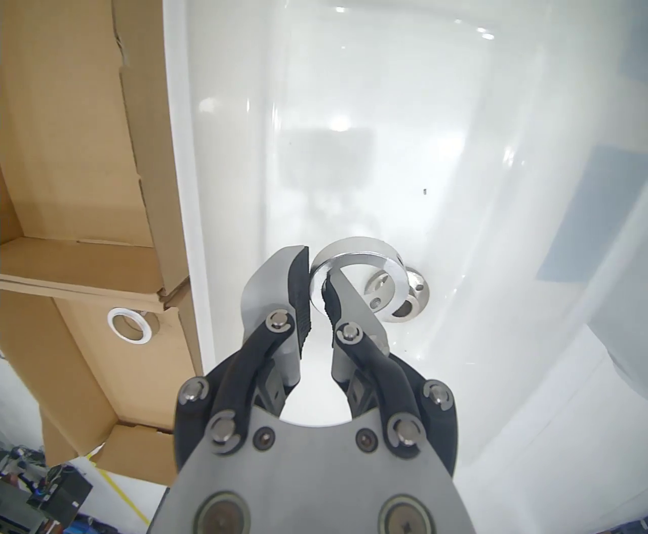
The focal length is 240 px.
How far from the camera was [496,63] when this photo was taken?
5.58 inches

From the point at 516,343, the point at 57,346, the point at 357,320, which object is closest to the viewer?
the point at 357,320

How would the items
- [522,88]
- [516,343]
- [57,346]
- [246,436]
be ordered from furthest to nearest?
[57,346], [516,343], [522,88], [246,436]

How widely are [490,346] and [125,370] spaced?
1.435ft

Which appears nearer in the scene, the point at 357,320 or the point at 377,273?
the point at 357,320

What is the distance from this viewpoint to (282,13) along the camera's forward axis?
5.46 inches

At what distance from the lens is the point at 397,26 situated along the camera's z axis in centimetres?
13.8

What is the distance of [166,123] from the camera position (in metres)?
0.140

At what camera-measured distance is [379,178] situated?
0.586 feet

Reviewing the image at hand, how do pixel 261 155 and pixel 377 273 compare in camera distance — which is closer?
pixel 261 155

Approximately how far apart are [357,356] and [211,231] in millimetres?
176

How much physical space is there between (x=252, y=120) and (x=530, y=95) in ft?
0.623

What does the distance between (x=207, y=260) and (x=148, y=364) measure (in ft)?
0.593

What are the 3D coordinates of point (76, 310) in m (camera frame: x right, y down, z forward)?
(-0.276, 0.046, 0.262)

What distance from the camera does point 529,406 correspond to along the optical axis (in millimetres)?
291

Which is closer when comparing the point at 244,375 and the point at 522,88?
the point at 244,375

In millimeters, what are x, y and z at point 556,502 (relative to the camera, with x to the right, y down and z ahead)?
(528, 510, 444)

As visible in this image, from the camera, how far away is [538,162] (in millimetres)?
165

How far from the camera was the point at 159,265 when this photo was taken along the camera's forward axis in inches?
5.87

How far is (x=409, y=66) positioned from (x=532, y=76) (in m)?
0.083

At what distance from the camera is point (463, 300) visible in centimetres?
22.1

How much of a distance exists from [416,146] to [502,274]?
0.444 feet

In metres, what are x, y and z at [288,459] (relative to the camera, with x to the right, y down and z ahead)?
(-0.006, 0.043, 0.054)
